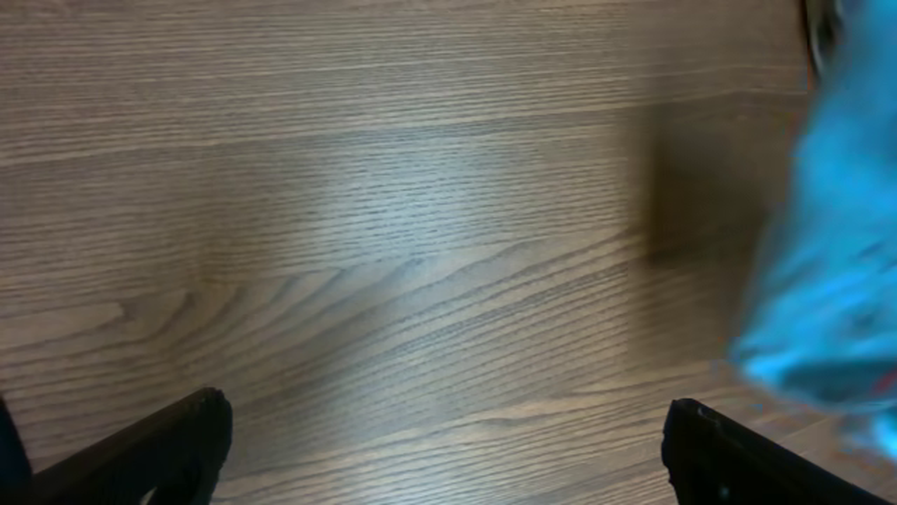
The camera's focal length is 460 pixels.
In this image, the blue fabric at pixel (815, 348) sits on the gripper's right.
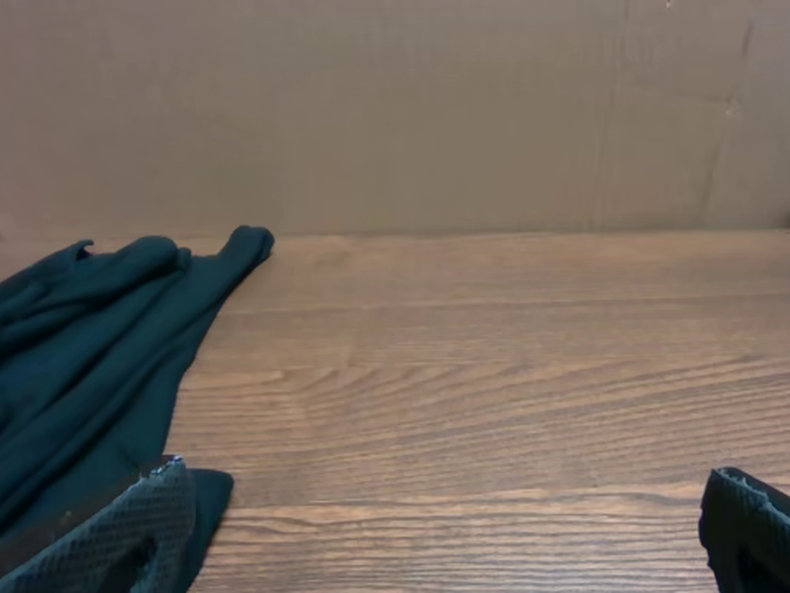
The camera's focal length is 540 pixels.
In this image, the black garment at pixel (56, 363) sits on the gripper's left.
